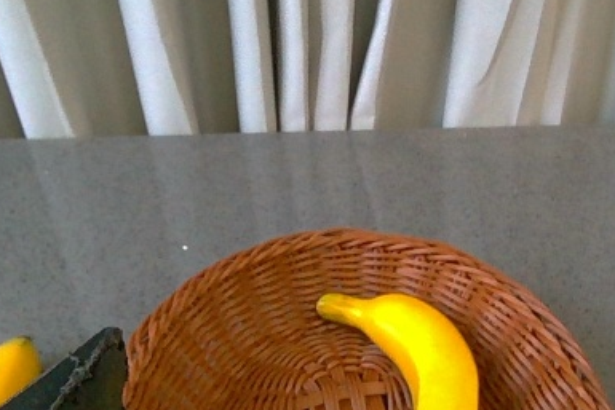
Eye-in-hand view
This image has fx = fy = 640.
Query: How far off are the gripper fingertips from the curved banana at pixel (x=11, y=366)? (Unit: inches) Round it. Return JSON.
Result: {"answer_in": 13}
